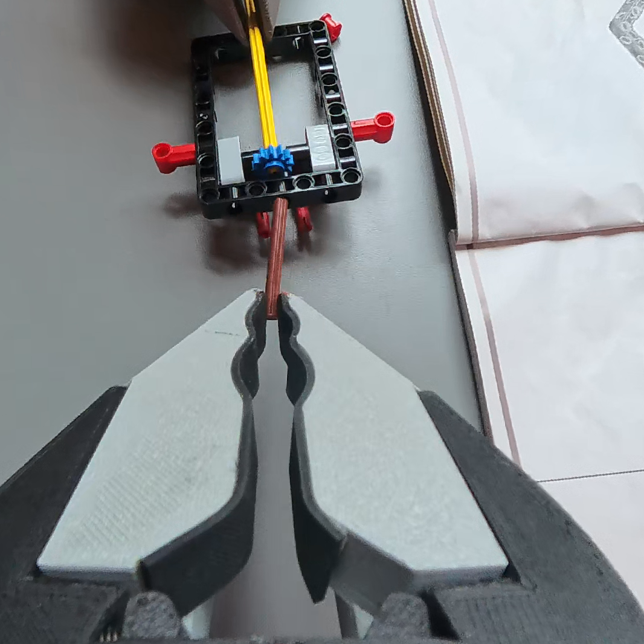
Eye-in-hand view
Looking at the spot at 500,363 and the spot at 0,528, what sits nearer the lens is the spot at 0,528.
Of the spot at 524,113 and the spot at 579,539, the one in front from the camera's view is the spot at 579,539.
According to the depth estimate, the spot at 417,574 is 64 mm from the camera.
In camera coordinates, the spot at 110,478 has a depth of 73 mm.
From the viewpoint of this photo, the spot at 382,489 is 76 mm away.
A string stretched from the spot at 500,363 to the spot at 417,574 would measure 125 mm.
